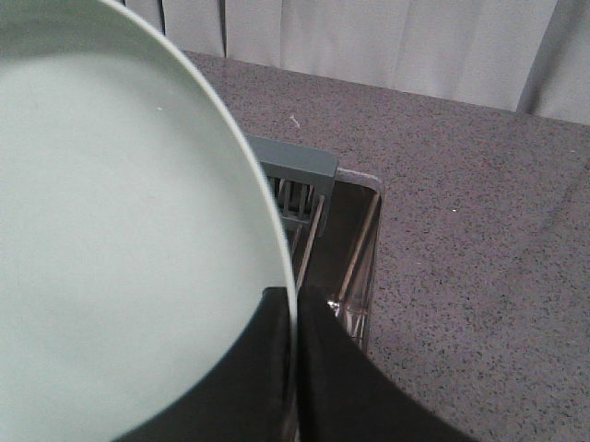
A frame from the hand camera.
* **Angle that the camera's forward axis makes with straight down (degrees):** 45
